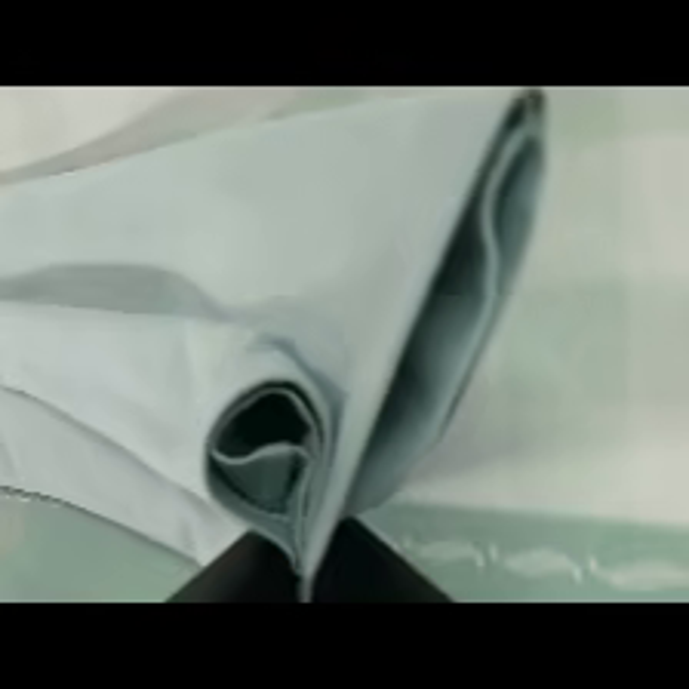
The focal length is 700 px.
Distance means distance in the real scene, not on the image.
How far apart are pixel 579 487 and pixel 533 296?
66mm

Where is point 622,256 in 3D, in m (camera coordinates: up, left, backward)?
(0.037, -0.096, -0.210)

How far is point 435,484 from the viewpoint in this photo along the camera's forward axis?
0.264m

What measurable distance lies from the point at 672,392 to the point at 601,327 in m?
0.028

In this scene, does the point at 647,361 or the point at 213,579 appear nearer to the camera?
the point at 213,579

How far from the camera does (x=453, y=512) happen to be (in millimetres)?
269

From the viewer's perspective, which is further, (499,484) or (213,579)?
(499,484)

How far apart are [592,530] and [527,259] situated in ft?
0.310

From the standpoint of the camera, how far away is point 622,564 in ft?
0.775

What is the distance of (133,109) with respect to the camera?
12.33 inches

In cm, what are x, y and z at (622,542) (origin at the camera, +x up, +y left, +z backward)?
(-5.3, -10.7, -23.4)

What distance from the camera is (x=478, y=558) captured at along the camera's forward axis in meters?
0.268

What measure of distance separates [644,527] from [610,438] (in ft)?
0.103

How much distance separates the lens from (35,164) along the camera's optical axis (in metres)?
0.353

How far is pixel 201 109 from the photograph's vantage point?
0.291 meters

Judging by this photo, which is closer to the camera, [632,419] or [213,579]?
[213,579]

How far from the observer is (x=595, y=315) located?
21.9 centimetres

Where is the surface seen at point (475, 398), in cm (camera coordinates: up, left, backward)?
(-0.5, -6.2, -24.8)

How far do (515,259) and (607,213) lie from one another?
1.14 inches

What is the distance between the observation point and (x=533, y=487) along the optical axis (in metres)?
0.248

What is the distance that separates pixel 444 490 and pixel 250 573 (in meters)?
0.141
